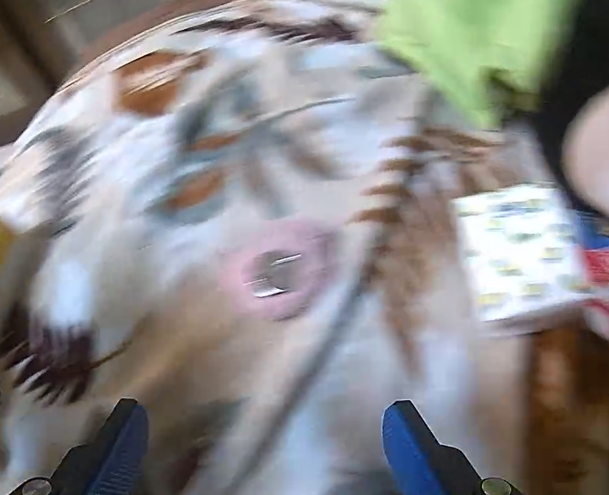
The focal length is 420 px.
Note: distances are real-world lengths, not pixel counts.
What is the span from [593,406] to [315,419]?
14.1 centimetres

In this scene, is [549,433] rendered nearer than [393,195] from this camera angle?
Yes

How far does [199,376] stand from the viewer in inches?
8.17

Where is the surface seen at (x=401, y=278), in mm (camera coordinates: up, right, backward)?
(-16, 52, -217)

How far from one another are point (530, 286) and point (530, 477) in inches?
3.38

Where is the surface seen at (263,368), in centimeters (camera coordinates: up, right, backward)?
(-6.1, -2.0, -20.3)

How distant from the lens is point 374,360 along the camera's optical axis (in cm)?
19.6

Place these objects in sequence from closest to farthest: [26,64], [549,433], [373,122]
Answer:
1. [549,433]
2. [373,122]
3. [26,64]

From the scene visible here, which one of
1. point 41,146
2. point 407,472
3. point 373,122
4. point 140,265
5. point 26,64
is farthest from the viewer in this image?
point 26,64

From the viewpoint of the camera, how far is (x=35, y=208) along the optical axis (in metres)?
0.323

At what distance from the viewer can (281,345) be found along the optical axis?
0.678 ft

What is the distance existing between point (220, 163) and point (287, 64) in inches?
4.60

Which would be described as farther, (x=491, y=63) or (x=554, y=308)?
(x=491, y=63)

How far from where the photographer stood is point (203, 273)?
0.800 ft

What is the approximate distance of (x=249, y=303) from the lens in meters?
0.210

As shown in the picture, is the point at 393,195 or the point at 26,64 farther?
the point at 26,64

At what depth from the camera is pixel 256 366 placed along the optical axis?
0.670ft

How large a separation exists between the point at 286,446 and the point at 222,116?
25.4 centimetres

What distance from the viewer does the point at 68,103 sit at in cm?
42.8

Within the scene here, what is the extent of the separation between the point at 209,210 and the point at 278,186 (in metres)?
0.048

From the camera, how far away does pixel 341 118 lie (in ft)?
0.920

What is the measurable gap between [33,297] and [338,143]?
0.825ft

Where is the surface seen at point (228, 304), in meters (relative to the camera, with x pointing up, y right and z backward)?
(-0.032, -0.042, -0.229)
